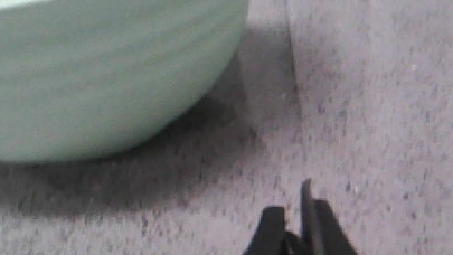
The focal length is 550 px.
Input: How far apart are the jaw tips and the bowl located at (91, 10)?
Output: About 11.2 cm
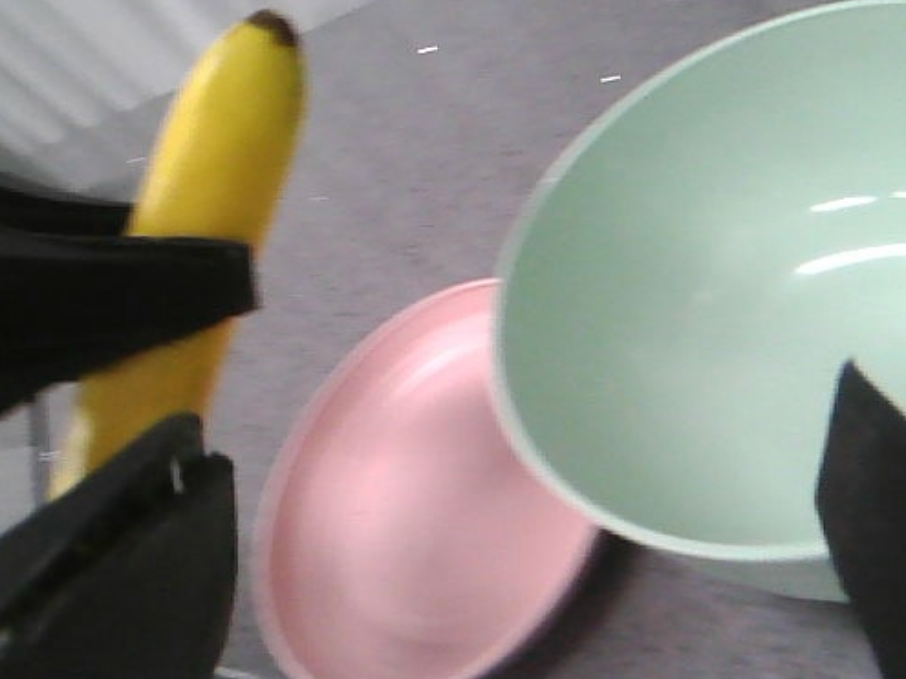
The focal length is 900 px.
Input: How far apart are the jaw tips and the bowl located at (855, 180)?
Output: About 26.8 cm
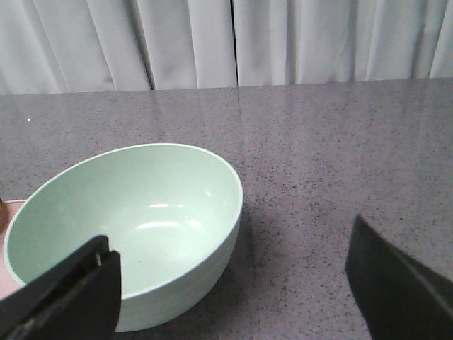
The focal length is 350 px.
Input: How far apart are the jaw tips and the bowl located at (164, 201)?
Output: About 29.5 cm
